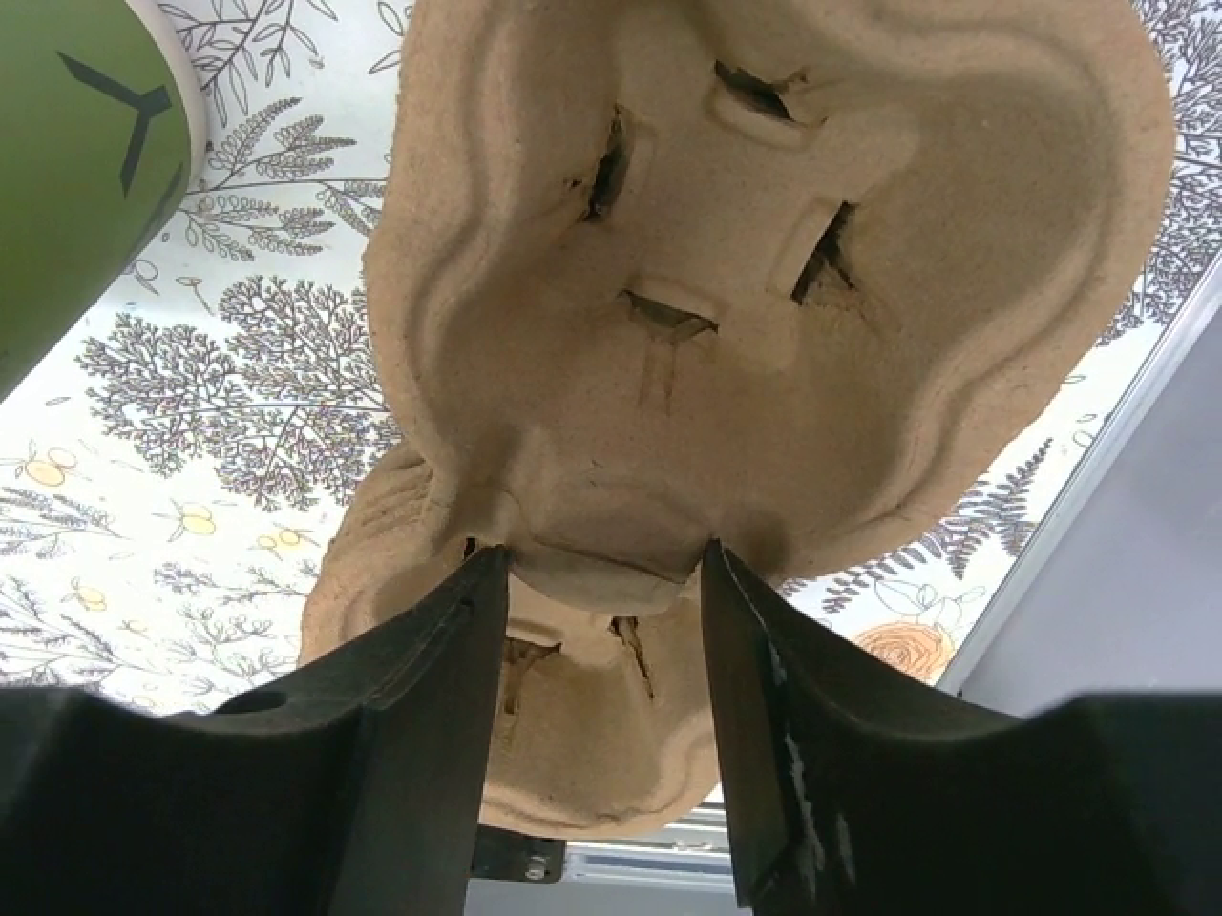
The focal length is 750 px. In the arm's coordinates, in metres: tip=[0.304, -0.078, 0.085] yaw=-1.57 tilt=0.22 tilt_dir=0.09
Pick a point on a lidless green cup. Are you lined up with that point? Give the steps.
Lidless green cup: at (104, 123)
Spot straight below the gripper: (604, 562)
Gap right in the picture ≈ -0.086 m
Gap up in the picture ≈ 0.076 m
Picture right, in the arm's axes = (cos(yaw), sin(yaw)) = (cos(-1.57), sin(-1.57)) = (0.001, -1.000)
Picture up, in the arm's axes = (-sin(yaw), cos(yaw)) = (1.000, 0.001)
Move = gap right * picture right + gap up * picture up = -0.086 * (0.001, -1.000) + 0.076 * (1.000, 0.001) = (0.076, 0.086) m
New position = tip + move = (0.304, -0.078) + (0.076, 0.086) = (0.380, 0.008) m
Length of the move = sqrt(0.076^2 + 0.086^2) = 0.115 m
Lined up (within 0.02 m)? 0.115 >= 0.02, so no
